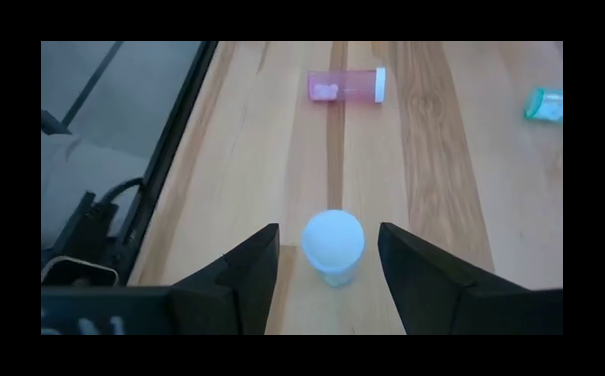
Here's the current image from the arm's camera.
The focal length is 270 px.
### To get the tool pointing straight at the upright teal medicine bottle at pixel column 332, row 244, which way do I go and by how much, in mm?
right by 1 mm and down by 7 mm

